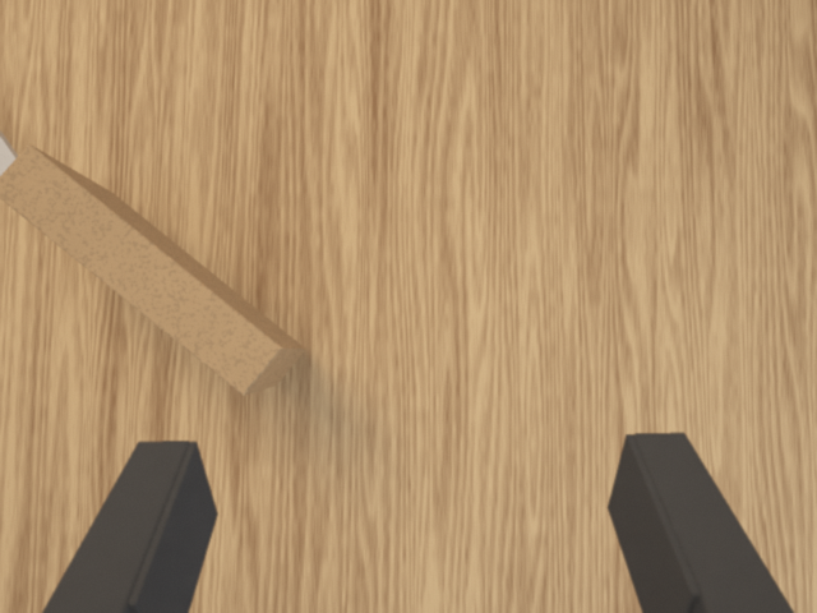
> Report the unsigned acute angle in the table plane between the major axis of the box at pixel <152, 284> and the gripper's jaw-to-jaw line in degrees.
40°.
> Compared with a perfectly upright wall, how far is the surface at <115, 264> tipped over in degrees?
90°.
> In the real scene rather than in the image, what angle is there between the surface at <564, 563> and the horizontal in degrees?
0°.
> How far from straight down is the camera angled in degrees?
5°.
